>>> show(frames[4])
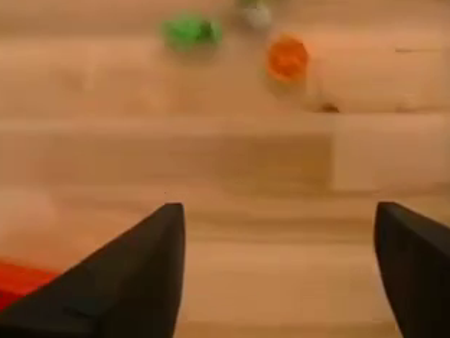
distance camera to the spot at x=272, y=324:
11.2 in.
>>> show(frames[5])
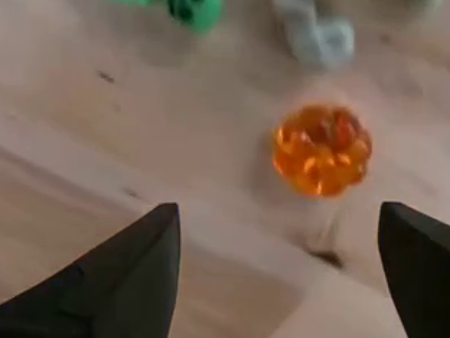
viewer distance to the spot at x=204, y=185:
4.9 in.
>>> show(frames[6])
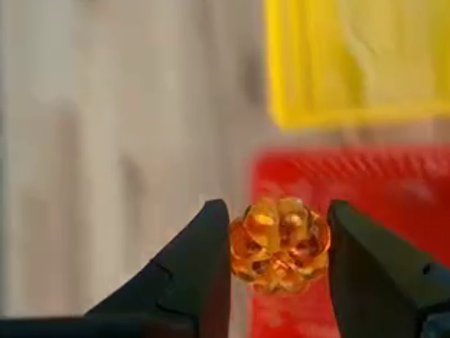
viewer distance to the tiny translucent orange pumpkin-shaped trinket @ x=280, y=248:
3.9 in.
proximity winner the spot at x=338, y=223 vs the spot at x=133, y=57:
The spot at x=338, y=223.
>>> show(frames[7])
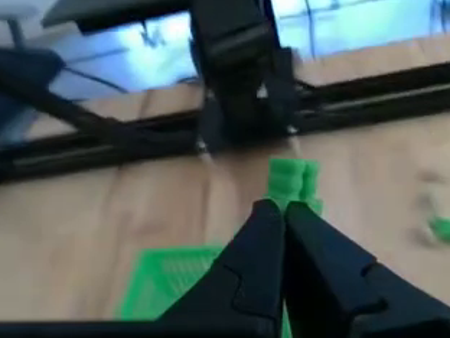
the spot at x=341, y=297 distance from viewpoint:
2.5 in.
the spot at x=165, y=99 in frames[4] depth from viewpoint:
10.9 in.
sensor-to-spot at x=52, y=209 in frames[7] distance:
22.4 in.
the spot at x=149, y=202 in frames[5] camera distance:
5.0 in.
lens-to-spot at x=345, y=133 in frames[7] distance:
21.0 in.
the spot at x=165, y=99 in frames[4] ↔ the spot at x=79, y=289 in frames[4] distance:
8.6 in.
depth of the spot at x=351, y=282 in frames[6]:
3.3 in.
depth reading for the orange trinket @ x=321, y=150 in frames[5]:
4.3 in.
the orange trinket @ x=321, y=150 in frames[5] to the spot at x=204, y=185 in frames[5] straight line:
1.3 in.
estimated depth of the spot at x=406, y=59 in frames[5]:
4.2 in.
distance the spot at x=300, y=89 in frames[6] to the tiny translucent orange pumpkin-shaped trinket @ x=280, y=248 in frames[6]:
7.3 in.
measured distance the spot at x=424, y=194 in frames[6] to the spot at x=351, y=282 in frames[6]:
7.2 in.
